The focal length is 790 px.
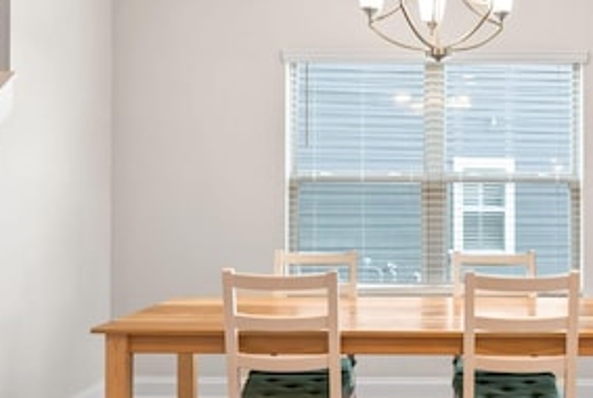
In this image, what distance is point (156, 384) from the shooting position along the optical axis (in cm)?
496

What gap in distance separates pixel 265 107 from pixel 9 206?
5.18 feet

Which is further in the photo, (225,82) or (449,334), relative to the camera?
(225,82)

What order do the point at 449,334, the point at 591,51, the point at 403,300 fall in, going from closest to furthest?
the point at 449,334 → the point at 403,300 → the point at 591,51

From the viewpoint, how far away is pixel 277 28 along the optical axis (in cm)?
484

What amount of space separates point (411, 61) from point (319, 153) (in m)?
0.79

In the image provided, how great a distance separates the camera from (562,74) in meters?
4.57

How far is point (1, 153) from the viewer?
12.5ft

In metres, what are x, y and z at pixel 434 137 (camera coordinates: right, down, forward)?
(0.84, -0.37, 4.71)

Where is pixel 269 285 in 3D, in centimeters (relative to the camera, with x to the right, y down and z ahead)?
(-8, 29, 267)

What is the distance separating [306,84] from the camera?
4.85 metres

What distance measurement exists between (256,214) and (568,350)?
2.61 metres

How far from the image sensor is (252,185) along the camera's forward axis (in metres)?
4.88

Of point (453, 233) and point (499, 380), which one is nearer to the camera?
point (499, 380)

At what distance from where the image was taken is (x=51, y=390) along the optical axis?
4.32 metres

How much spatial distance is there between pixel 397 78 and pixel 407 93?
0.36ft

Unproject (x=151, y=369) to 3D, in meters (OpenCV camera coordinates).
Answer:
(-0.84, 1.03, 4.99)

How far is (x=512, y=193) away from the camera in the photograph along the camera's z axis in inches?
183

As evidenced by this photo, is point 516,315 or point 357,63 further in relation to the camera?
point 357,63

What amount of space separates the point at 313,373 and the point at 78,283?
187 cm

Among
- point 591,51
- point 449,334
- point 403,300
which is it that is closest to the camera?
point 449,334

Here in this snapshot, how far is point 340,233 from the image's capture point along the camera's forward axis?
15.9 feet

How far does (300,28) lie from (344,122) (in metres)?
0.62
